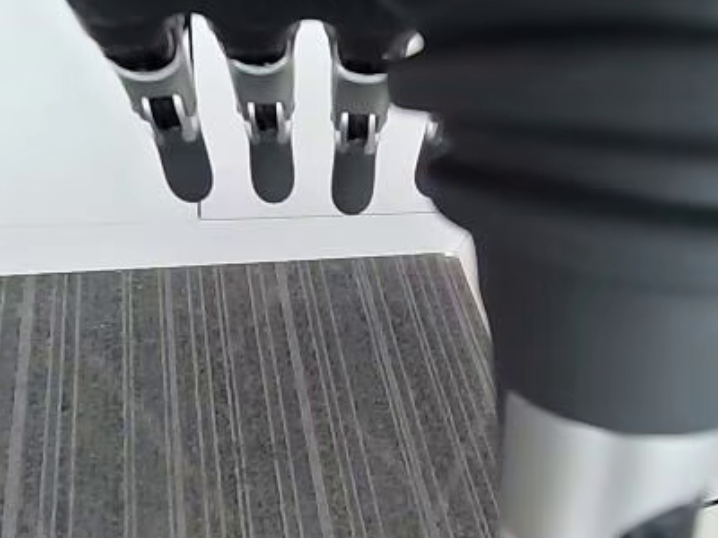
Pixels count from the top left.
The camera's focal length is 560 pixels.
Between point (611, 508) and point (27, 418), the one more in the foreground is point (611, 508).
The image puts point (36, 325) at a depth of 0.663 metres.
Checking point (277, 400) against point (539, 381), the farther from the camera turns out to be point (277, 400).
